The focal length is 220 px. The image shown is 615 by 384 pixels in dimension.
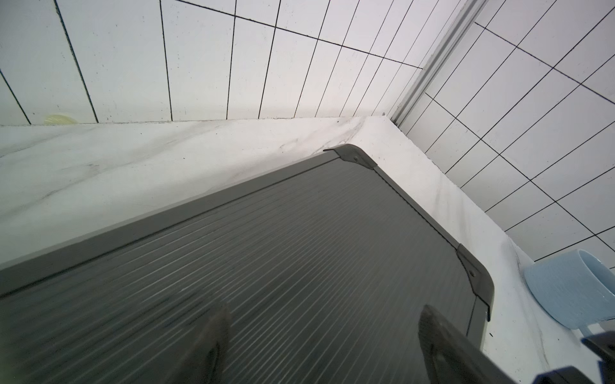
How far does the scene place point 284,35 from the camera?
1.040 feet

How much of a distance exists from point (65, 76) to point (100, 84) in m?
0.025

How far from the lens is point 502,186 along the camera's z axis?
51.3 cm

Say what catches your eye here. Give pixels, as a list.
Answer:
- pale blue cup (572,289)

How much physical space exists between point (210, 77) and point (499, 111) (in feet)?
1.967

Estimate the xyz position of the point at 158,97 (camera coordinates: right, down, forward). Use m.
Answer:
(-0.200, -0.114, 0.275)

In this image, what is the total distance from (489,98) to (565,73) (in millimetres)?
118

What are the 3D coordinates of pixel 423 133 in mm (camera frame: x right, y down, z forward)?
(312, -159, 624)

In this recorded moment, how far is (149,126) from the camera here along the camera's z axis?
10.78 inches

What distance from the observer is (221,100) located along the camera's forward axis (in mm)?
324

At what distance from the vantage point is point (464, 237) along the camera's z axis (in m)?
0.396

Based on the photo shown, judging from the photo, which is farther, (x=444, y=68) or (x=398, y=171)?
(x=444, y=68)

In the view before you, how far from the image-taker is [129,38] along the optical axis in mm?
226

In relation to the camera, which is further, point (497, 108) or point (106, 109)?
point (497, 108)

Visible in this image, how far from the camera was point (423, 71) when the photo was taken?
576mm

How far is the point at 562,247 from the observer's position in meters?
0.457

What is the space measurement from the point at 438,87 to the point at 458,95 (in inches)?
2.21

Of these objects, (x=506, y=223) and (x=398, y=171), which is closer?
(x=398, y=171)
